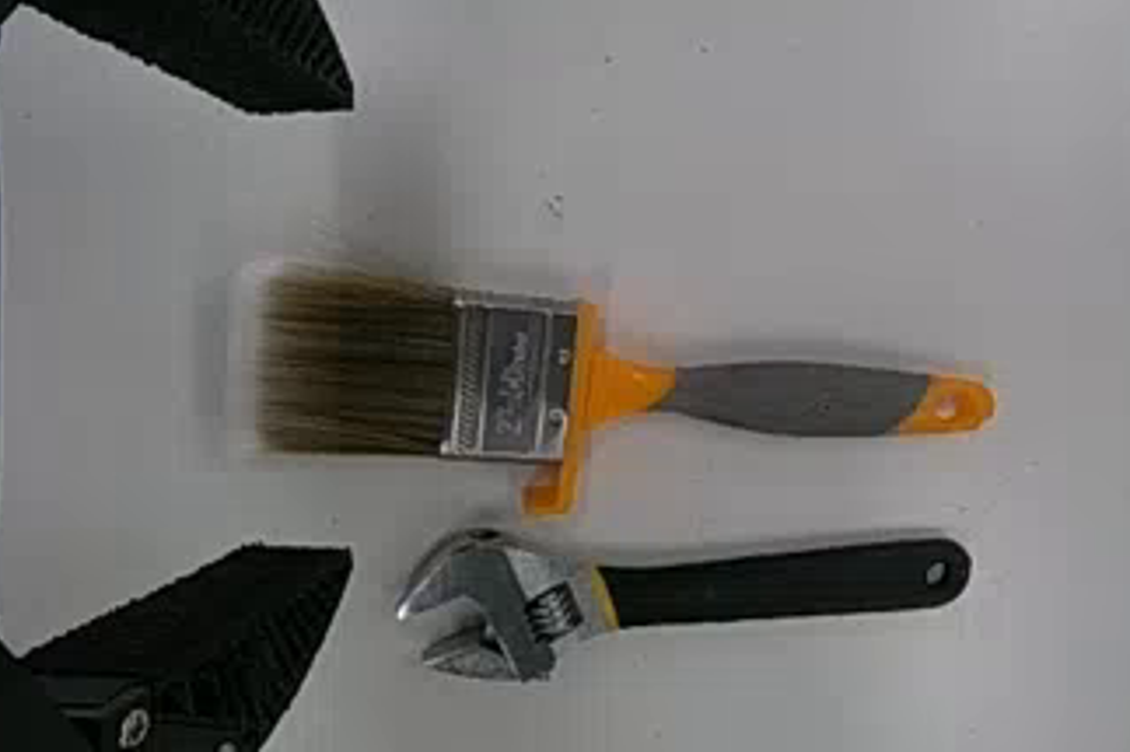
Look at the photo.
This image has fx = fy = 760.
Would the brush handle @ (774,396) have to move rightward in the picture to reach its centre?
No.
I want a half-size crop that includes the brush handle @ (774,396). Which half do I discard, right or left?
Left.
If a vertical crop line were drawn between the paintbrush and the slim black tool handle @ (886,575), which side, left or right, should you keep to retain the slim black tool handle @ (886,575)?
Right.
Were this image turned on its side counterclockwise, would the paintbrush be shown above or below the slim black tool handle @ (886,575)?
Below.
